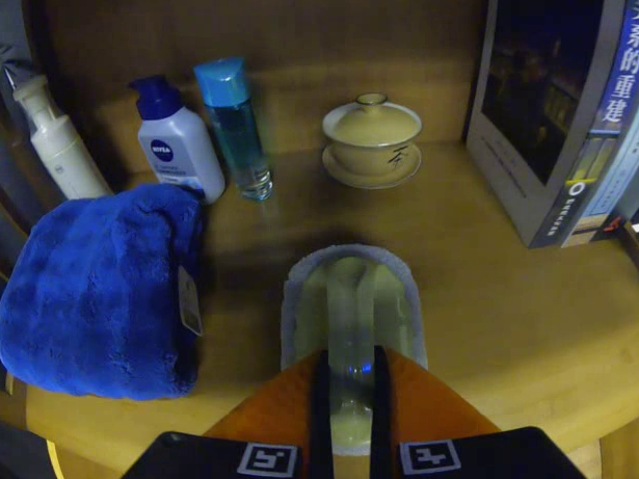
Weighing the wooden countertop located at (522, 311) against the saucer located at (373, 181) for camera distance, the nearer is the wooden countertop.
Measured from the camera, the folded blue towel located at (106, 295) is 16 cm away.
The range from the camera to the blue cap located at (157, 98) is 22 cm.
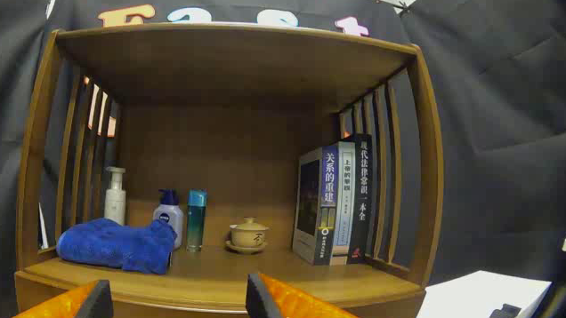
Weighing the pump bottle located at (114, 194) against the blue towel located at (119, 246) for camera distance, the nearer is the blue towel.
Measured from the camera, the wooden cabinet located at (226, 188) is 65 cm away.
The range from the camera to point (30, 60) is 78 cm.
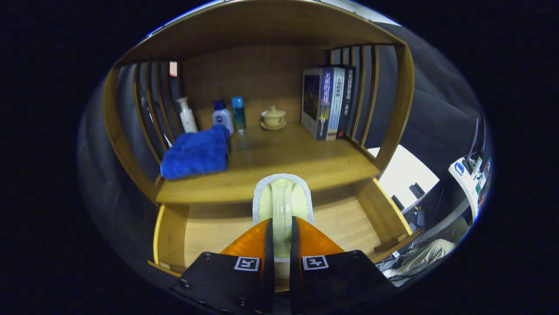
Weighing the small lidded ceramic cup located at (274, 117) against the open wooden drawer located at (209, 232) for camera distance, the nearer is the open wooden drawer.
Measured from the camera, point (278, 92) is 45 cm away.
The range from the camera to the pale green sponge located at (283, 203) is 14 cm.
